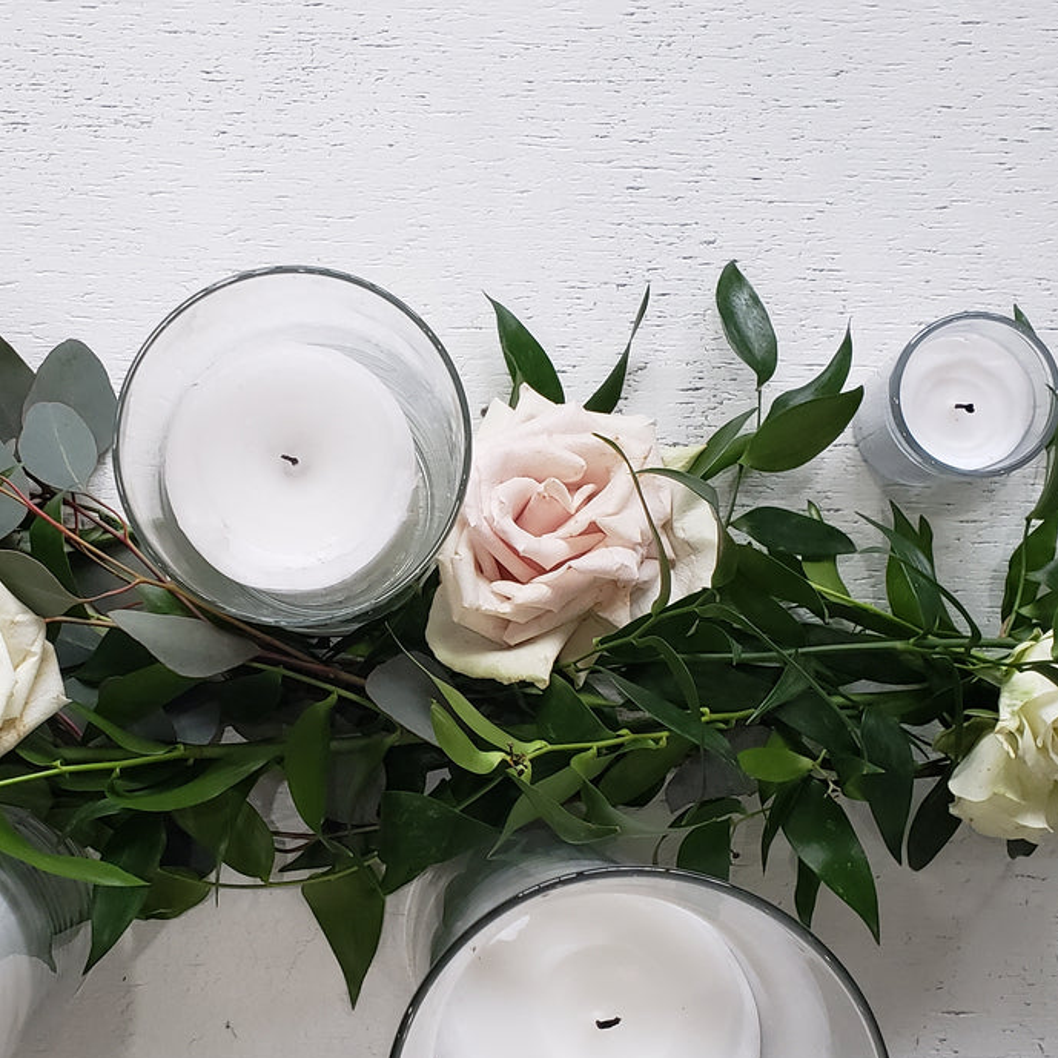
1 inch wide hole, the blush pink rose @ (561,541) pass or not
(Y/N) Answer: N
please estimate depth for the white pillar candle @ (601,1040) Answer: About 16.2 inches
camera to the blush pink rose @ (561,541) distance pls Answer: About 15.9 inches
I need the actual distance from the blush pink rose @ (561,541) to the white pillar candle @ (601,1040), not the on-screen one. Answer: About 5.1 inches
